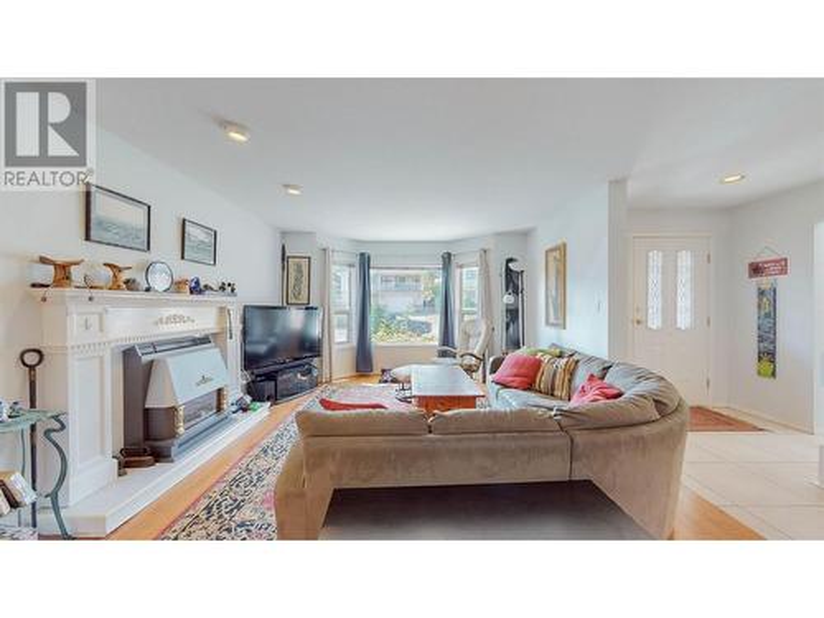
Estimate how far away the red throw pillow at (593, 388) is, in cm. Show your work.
Opposite edges: (569, 401), (622, 393)
Real size ~ 33.8 cm
Size in the image = sqrt((622 - 569)**2 + (401 - 393)**2) = 54 px
Focal length ~ 360 px
Distance from the camera = focal length * real size / size in the image = 360 * 33.8 / 54 = 225.3 cm
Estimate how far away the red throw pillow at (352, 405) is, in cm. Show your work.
Opposite edges: (319, 403), (385, 409)
Real size ~ 31.9 cm
Size in the image = sqrt((385 - 319)**2 + (409 - 403)**2) = 66 px
Distance from the camera = focal length * real size / size in the image = 360 * 31.9 / 66 = 174.0 cm
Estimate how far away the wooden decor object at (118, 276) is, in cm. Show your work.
Opposite edges: (104, 266), (131, 266)
Real size ~ 17.8 cm
Size in the image = 131 - 104 = 27 px
Distance from the camera = focal length * real size / size in the image = 360 * 17.8 / 27 = 237.3 cm
